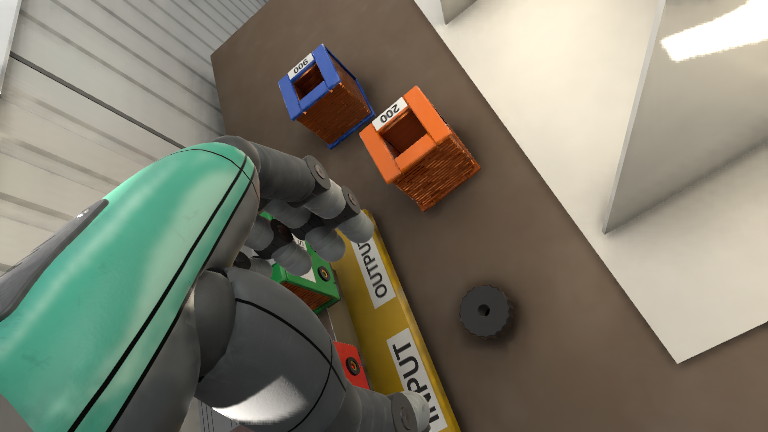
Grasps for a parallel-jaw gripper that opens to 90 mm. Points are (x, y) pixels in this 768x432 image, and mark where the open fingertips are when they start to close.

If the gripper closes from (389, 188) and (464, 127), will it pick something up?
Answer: Yes

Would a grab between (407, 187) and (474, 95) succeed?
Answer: No

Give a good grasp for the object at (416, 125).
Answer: [[381, 182], [461, 117]]

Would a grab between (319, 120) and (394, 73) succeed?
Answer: No

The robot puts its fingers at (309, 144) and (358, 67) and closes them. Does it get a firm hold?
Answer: Yes

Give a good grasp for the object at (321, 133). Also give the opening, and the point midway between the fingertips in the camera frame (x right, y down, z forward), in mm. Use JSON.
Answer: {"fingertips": [[297, 123], [358, 71]], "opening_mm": 80, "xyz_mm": [-55, -114, 446]}

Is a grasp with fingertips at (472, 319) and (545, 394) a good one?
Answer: No

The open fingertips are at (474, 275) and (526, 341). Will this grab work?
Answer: Yes

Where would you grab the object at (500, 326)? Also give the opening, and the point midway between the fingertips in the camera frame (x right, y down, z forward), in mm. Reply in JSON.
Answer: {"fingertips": [[472, 351], [508, 276]], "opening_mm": 57, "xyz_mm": [73, 66, 314]}

